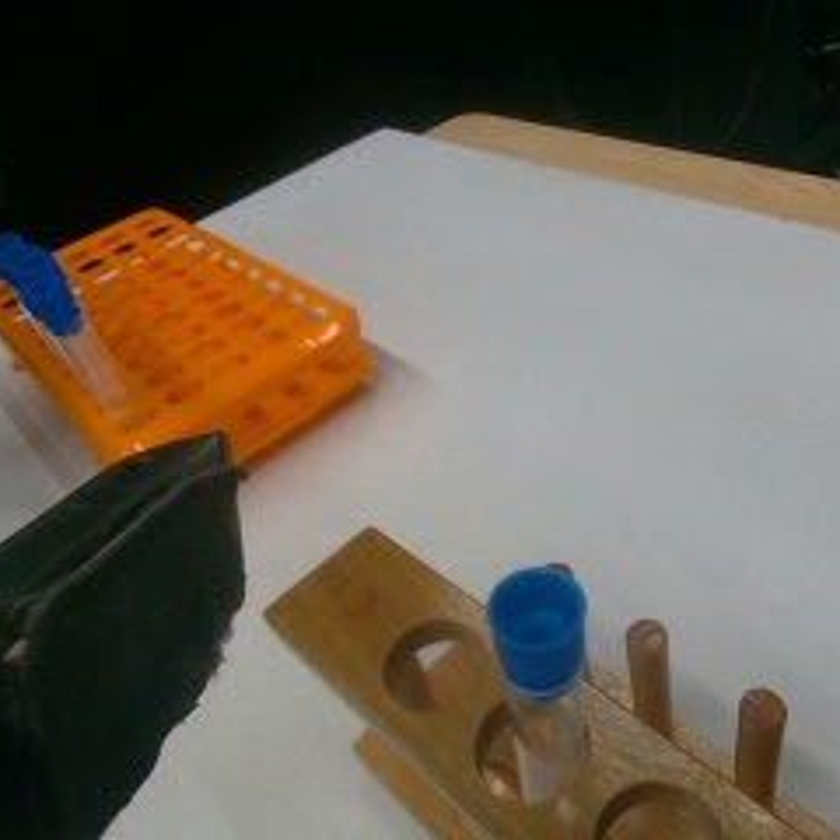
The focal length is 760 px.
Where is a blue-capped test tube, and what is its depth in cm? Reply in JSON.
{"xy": [22, 264], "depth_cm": 28.6}
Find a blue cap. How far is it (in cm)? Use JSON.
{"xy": [533, 603], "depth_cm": 12.8}
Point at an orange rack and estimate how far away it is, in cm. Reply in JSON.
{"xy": [236, 344], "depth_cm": 35.3}
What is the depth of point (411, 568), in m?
0.186
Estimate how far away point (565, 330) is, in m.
0.402
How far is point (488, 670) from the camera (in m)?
0.164
